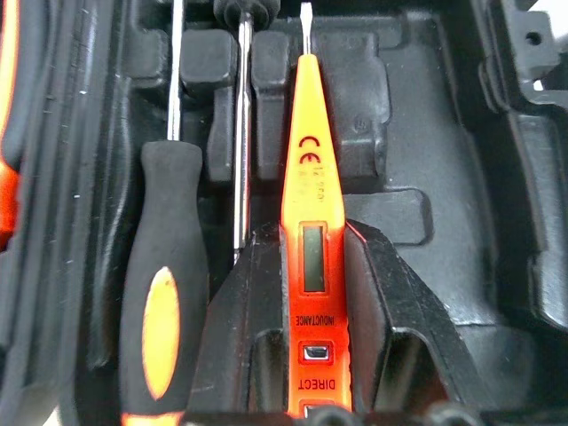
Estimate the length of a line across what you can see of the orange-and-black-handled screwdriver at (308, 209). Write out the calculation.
Actual size: about 1.7 cm
Opposite edges: (281, 210), (343, 208)
Size in the image = sqrt((343 - 281)^2 + (210 - 208)^2) = 62 px
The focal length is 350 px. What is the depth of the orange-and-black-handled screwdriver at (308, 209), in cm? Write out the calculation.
Distance = focal length * actual size / size in the image = 350 * 1.7 / 62 = 9.6 cm
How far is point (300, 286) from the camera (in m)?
0.089
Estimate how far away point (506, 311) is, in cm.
10.6
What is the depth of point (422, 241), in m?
0.115
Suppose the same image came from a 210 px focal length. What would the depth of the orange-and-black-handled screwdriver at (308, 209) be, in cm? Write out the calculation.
Distance = focal length * actual size / size in the image = 210 * 1.7 / 62 = 5.8 cm
